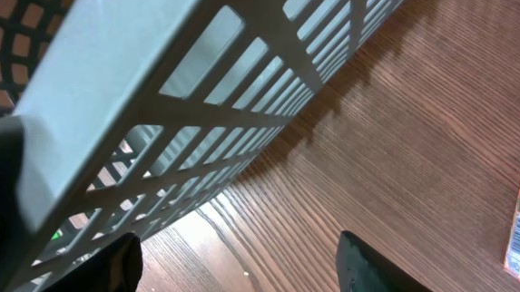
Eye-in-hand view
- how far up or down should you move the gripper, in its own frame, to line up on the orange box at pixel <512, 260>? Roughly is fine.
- Move 10 cm down.
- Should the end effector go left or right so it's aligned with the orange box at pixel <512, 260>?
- Pretty sure it's right.
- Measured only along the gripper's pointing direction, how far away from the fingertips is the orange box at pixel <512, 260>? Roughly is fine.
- 9 cm.
